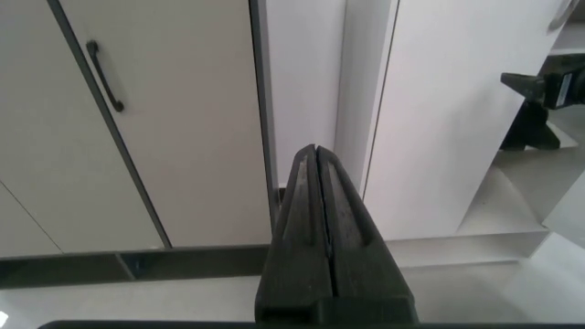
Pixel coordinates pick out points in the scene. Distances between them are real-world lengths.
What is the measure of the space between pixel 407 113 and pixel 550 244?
0.568m

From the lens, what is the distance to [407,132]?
1.289 ft

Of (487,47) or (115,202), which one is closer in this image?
(487,47)

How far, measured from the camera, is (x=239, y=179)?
1.433 feet

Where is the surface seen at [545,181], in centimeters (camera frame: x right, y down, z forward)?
(47.0, 2.3, 54.7)

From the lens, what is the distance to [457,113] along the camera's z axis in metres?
0.379

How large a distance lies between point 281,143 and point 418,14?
40.1cm

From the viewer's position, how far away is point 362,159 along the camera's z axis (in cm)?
43.4

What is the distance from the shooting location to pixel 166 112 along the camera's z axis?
36.1 cm

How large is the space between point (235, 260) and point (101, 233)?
252 mm

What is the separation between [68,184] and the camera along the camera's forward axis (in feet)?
1.398

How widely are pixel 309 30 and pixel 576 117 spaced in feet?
1.533

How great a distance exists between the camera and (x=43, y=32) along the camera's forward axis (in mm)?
297

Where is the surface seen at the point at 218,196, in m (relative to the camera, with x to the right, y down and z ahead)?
(-0.113, 0.043, 0.457)

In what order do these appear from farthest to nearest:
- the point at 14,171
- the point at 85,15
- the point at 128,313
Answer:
the point at 128,313
the point at 14,171
the point at 85,15

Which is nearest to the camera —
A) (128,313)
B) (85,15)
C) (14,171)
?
(85,15)

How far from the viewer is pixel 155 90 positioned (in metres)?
0.341

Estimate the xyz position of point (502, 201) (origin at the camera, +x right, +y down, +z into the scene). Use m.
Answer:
(0.426, 0.066, 0.599)

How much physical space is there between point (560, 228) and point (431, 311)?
271 millimetres

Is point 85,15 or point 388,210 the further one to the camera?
point 388,210

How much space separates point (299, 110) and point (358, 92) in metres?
0.194

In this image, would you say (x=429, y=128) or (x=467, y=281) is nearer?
(x=429, y=128)

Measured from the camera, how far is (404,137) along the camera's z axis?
39.9cm
